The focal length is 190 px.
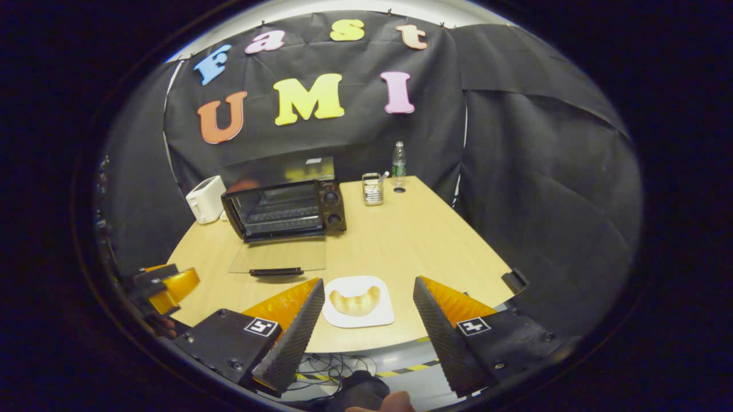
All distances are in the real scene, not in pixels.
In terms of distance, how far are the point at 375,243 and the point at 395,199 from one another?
0.28m

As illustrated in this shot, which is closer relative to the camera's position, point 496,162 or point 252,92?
point 252,92

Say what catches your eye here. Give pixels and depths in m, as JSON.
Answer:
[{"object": "white plate", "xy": [378, 315], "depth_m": 0.295}]

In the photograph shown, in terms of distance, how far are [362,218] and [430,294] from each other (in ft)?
1.63

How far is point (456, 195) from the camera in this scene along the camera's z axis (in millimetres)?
1229

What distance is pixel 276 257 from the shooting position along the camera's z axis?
17.44 inches

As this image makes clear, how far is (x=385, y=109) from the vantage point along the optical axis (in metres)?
0.83

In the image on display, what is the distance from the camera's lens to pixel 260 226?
19.27 inches

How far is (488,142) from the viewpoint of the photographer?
80.8cm

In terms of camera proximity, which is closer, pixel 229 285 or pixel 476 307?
pixel 476 307

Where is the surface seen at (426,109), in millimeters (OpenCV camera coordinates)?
(335, -659, 861)

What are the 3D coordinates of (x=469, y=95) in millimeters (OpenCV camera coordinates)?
(635, -809, 785)

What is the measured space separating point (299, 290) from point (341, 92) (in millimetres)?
983

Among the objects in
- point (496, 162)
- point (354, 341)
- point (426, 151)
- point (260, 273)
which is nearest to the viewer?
point (354, 341)

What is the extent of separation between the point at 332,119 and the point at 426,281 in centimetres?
92.8

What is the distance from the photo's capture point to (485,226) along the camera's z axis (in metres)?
0.97

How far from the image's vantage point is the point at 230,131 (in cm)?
66.2

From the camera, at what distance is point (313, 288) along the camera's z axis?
0.12 meters
